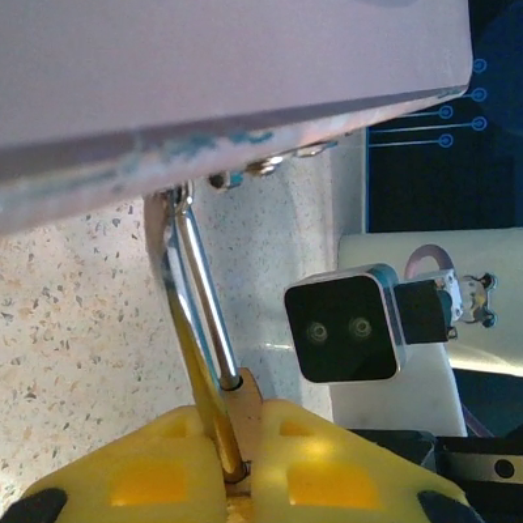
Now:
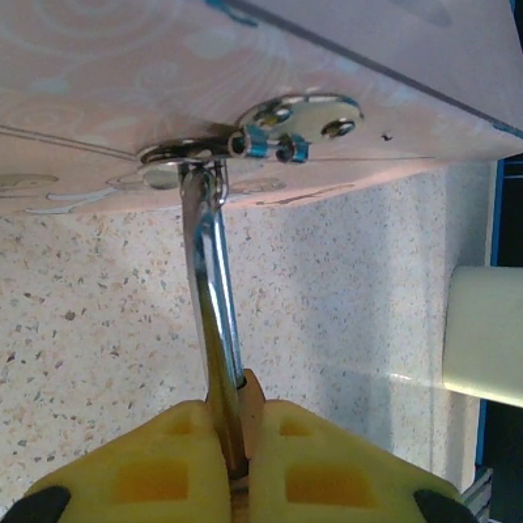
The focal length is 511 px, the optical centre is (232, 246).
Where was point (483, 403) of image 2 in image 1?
hidden
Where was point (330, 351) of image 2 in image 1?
[247, 340]
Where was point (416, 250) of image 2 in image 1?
[311, 224]
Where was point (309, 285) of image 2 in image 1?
[224, 275]
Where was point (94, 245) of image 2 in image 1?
out of view
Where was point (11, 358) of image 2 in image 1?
out of view
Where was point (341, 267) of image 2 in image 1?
[251, 251]
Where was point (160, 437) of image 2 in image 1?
on the gripper
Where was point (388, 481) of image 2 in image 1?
on the gripper
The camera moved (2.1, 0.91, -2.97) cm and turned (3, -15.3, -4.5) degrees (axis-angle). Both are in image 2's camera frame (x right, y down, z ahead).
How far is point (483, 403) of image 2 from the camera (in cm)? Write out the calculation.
In image 1: hidden, so can't triangulate
Estimated depth ≈ 61.4 cm
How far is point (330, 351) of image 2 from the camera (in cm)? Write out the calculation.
In image 1: (247, 340)
Lens distortion: small
Corrected for the turn = (247, 340) rotated by (-3, 15.3, 4.5) degrees = (380, 379)
Parallax in x = 380 - 330 = 50 px
Pixels from centre = 380 - 232 = 148 px
Depth = (focal length * move right - pixels from centre * move ahead) / parallax = (511 * 2.1 - 148 * (-2.97)) / 50 = (1073.1 - (-439.56)) / 50 = 1512.66 / 50 = 30.3 cm
